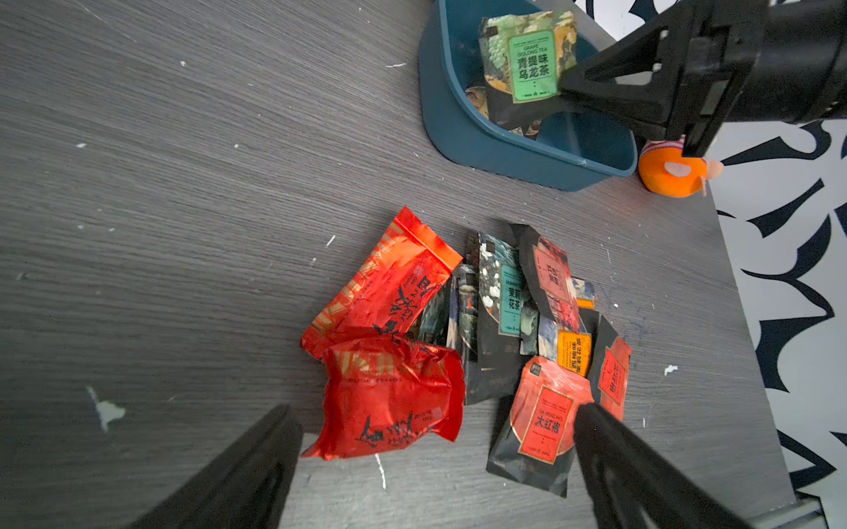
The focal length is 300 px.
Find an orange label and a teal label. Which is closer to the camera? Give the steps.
Orange label: at (572, 351), depth ≈ 25.4 cm
Teal label: at (504, 298), depth ≈ 21.8 cm
Compare the depths: 21.8 < 25.4
Closer to the camera: teal label
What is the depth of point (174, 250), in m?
0.161
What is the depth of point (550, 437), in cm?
23.2
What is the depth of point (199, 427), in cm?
14.8
